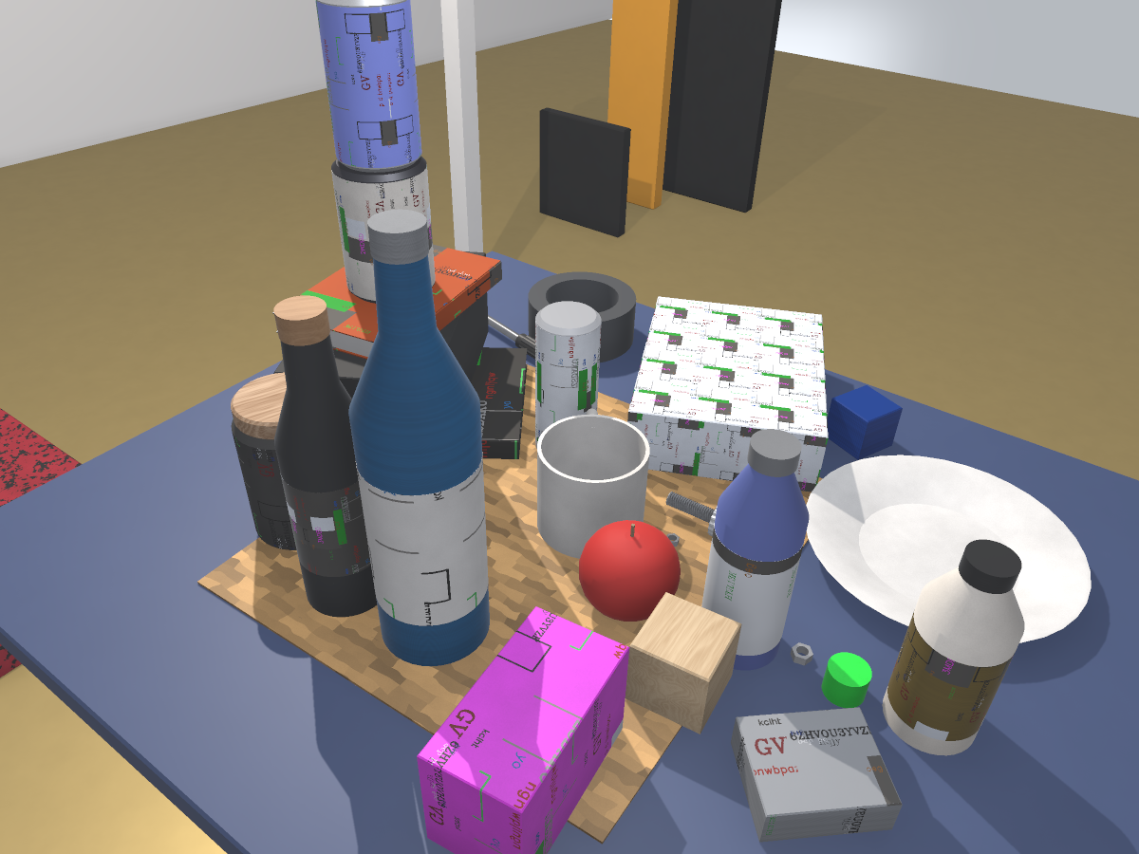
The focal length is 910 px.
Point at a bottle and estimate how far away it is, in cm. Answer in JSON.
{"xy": [420, 461], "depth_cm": 51.0}
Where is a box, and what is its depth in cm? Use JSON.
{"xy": [813, 774], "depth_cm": 52.4}
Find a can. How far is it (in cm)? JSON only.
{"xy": [566, 362], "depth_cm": 72.7}
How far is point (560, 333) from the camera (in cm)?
71.3
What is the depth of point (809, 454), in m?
0.74
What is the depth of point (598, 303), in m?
0.99
